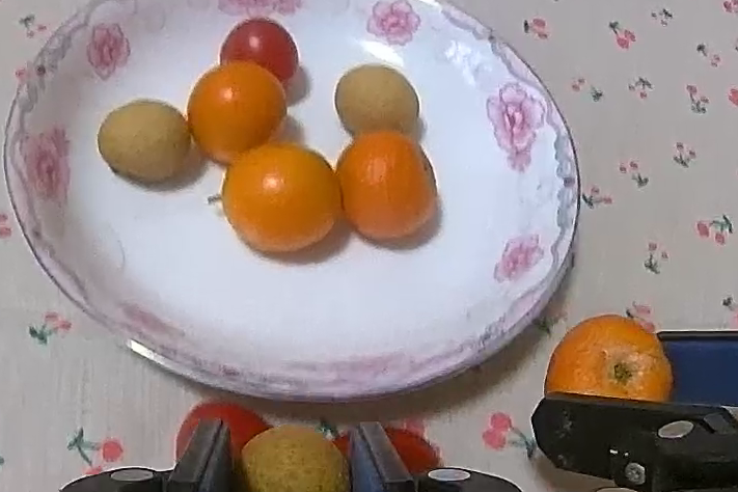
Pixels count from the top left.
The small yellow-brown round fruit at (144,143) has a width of 3cm.
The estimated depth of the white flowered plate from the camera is 24cm.
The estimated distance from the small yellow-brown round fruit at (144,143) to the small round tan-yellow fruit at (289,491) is 13cm.
